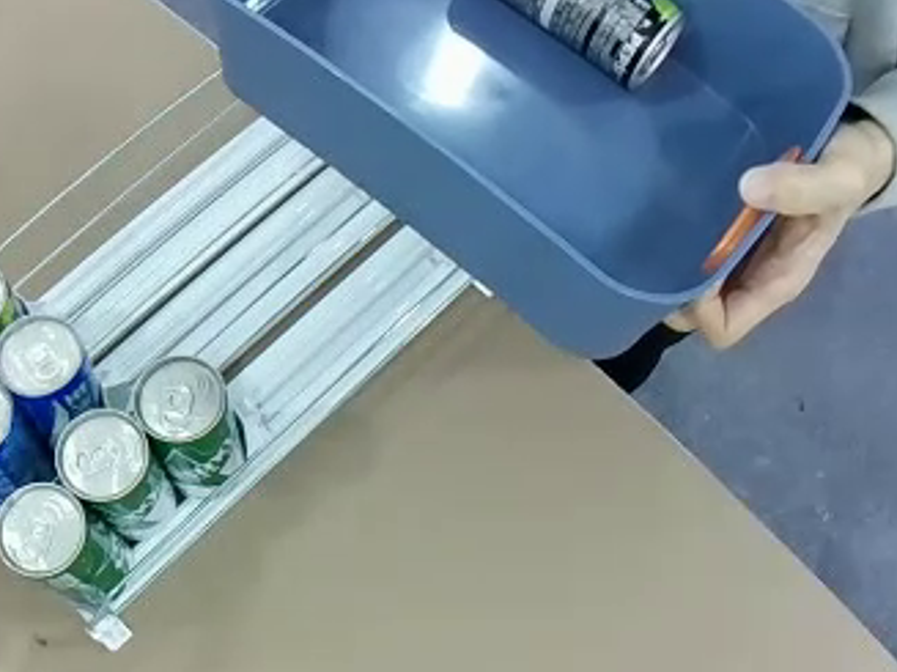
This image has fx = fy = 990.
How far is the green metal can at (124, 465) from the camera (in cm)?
54.3
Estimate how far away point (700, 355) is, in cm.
164.1
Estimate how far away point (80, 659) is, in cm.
63.5
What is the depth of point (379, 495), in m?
0.663
